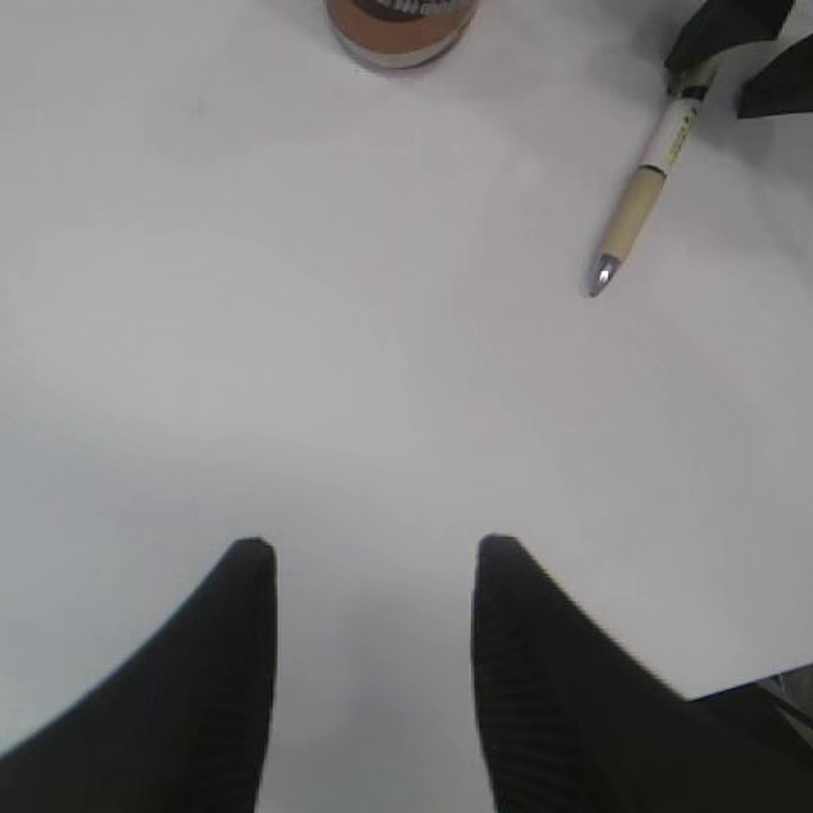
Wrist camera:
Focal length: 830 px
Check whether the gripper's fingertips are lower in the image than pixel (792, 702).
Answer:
No
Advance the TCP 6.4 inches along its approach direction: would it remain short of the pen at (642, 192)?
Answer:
Yes
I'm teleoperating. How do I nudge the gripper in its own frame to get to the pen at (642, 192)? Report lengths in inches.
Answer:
Right: 4.2 inches, up: 0.9 inches, forward: 9.1 inches
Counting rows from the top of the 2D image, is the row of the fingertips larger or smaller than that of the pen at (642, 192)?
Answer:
Larger
